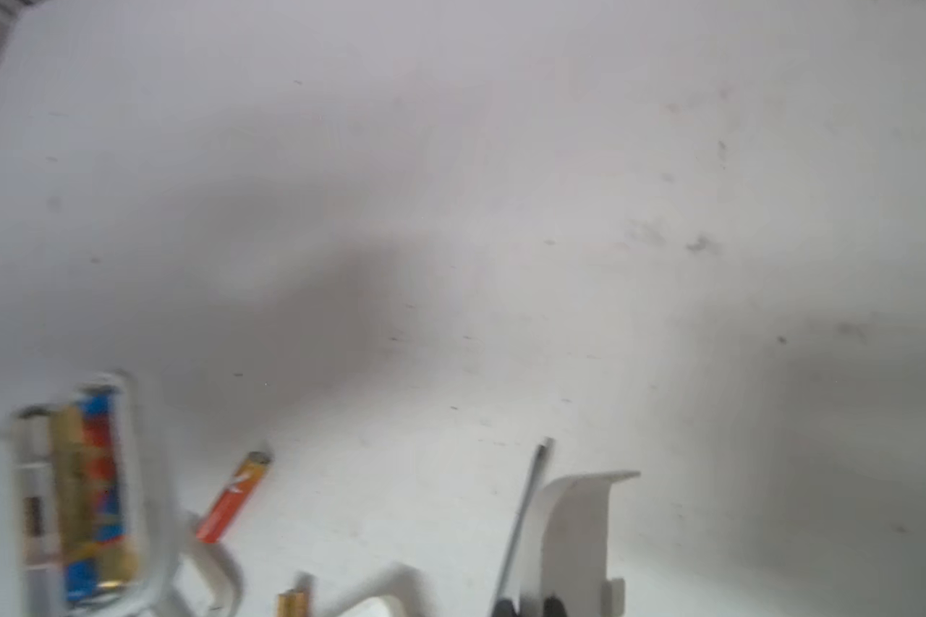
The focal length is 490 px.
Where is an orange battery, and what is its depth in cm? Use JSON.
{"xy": [254, 465], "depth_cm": 22.0}
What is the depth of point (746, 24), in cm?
18.5
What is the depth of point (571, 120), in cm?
20.6
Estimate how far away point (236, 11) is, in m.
0.338
